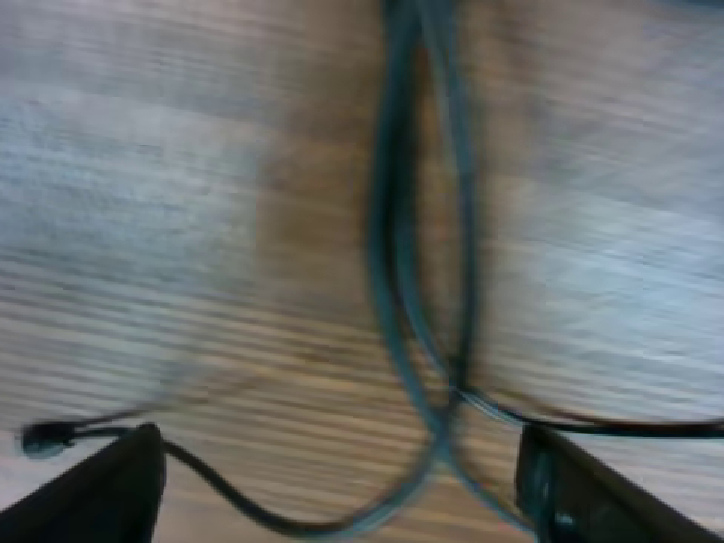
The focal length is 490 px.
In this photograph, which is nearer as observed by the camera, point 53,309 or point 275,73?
point 275,73

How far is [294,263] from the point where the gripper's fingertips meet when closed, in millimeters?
39

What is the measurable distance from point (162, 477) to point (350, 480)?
89 millimetres

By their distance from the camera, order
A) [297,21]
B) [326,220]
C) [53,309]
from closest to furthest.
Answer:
[297,21]
[326,220]
[53,309]

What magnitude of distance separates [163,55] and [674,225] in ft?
0.305

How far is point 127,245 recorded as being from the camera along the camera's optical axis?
105 millimetres

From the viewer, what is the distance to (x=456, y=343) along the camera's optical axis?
0.381ft

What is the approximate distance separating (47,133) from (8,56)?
0.014 m

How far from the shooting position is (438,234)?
95 millimetres

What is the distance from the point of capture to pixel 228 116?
8.3cm

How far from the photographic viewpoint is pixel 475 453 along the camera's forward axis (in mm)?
149

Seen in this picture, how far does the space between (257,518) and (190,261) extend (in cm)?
14.1

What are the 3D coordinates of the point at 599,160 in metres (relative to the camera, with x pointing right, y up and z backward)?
(0.040, 0.019, -0.082)

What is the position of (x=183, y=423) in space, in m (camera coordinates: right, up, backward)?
(-0.057, -0.048, -0.154)

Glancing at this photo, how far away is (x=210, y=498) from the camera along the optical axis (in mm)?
193

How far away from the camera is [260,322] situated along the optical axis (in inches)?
4.63

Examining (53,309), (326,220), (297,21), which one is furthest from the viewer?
(53,309)

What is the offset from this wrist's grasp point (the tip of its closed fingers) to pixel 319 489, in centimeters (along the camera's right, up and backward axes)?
(-1.3, -4.4, -8.1)

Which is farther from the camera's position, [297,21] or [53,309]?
[53,309]

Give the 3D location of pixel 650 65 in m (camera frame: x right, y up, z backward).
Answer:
(0.042, 0.030, -0.072)

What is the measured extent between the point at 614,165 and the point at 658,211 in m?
0.014

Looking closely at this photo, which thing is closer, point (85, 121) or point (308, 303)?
point (85, 121)

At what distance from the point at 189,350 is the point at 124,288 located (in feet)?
0.080

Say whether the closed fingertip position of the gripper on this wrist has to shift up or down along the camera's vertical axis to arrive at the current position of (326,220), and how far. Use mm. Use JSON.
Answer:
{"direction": "up", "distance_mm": 44}

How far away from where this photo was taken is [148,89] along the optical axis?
81 mm

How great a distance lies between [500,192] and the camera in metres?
0.088

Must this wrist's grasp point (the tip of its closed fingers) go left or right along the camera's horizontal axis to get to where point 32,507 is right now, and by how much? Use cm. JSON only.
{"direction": "left", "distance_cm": 3.8}
